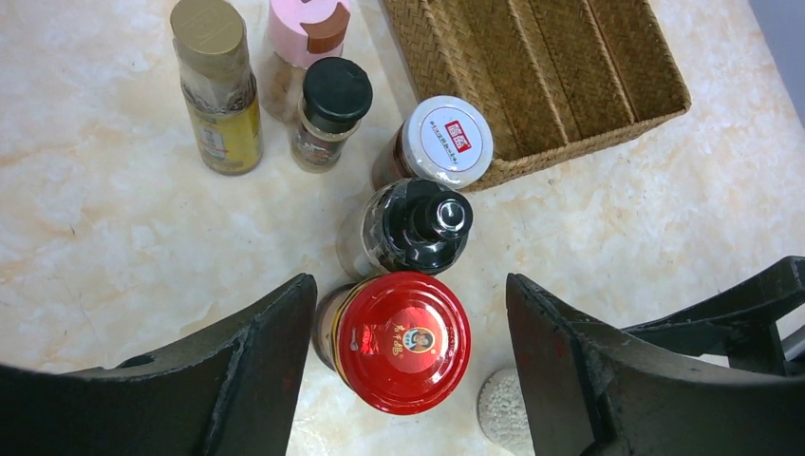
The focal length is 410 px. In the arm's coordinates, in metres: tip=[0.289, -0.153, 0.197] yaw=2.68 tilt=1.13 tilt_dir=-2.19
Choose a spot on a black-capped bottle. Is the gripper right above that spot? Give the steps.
Black-capped bottle: at (403, 235)
Spot straight below the gripper: (377, 291)
Gap right in the picture ≈ 0.019 m
Gap up in the picture ≈ 0.033 m
Picture right, in the arm's axes = (cos(yaw), sin(yaw)) = (cos(2.68), sin(2.68)) = (-0.895, 0.445)
Picture up, in the arm's axes = (-sin(yaw), cos(yaw)) = (-0.445, -0.895)
Move = gap right * picture right + gap up * picture up = 0.019 * (-0.895, 0.445) + 0.033 * (-0.445, -0.895) = (-0.032, -0.021) m
Target = tip + move = (0.289, -0.153) + (-0.032, -0.021) = (0.257, -0.174) m
Length of the move = sqrt((-0.032)^2 + (-0.021)^2) = 0.038 m
Lined up (within 0.02 m)? 0.038 >= 0.02, so no
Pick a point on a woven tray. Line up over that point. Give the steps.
Woven tray: at (560, 66)
Spot straight below the gripper: (377, 291)
Gap right in the picture ≈ 0.221 m
Gap up in the picture ≈ 0.248 m
Picture right, in the arm's axes = (cos(yaw), sin(yaw)) = (cos(2.68), sin(2.68)) = (-0.895, 0.445)
Picture up, in the arm's axes = (-sin(yaw), cos(yaw)) = (-0.445, -0.895)
Move = gap right * picture right + gap up * picture up = 0.221 * (-0.895, 0.445) + 0.248 * (-0.445, -0.895) = (-0.308, -0.124) m
Target = tip + move = (0.289, -0.153) + (-0.308, -0.124) = (-0.019, -0.277) m
Length of the move = sqrt((-0.308)^2 + (-0.124)^2) = 0.332 m
Lined up before moving (within 0.02 m)? 0.332 >= 0.02, so no
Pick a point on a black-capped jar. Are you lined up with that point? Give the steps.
Black-capped jar: at (336, 85)
Spot straight below the gripper: (377, 291)
Gap right in the picture ≈ -0.021 m
Gap up in the picture ≈ 0.118 m
Picture right, in the arm's axes = (cos(yaw), sin(yaw)) = (cos(2.68), sin(2.68)) = (-0.895, 0.445)
Picture up, in the arm's axes = (-sin(yaw), cos(yaw)) = (-0.445, -0.895)
Move = gap right * picture right + gap up * picture up = -0.021 * (-0.895, 0.445) + 0.118 * (-0.445, -0.895) = (-0.034, -0.115) m
Target = tip + move = (0.289, -0.153) + (-0.034, -0.115) = (0.255, -0.268) m
Length of the move = sqrt((-0.034)^2 + (-0.115)^2) = 0.120 m
Lined up (within 0.02 m)? 0.120 >= 0.02, so no
